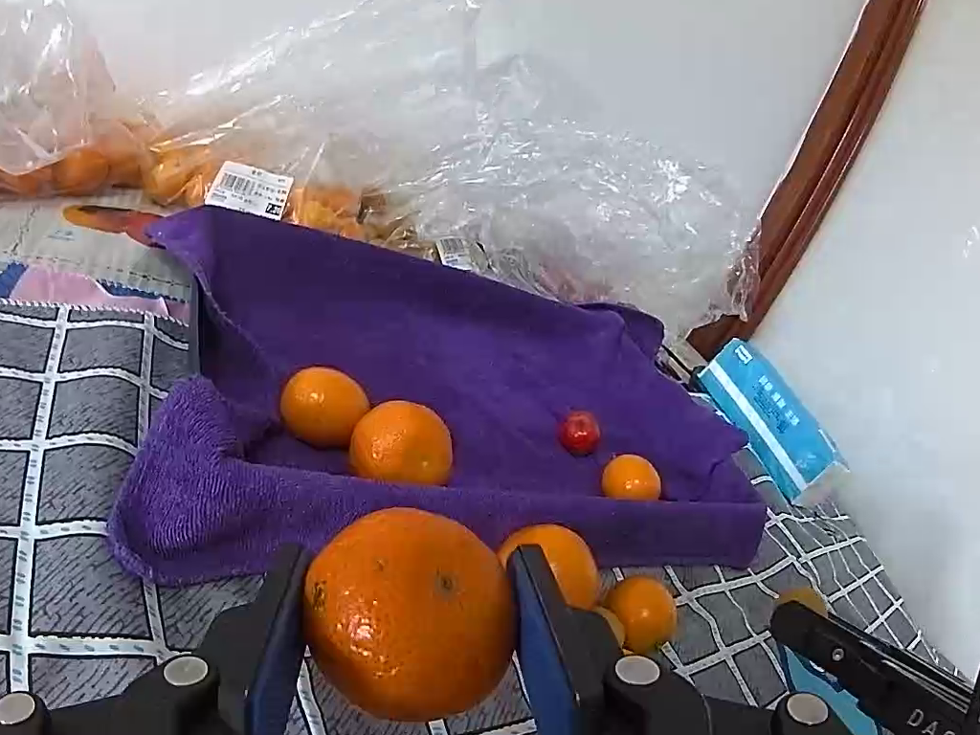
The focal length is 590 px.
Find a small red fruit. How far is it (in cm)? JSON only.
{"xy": [575, 433], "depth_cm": 31.8}
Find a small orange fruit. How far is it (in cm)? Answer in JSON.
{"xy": [325, 403], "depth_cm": 22.7}
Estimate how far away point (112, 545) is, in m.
0.155
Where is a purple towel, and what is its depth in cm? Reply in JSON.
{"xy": [219, 485], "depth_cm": 16.1}
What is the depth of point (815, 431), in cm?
40.8
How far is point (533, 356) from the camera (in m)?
0.407
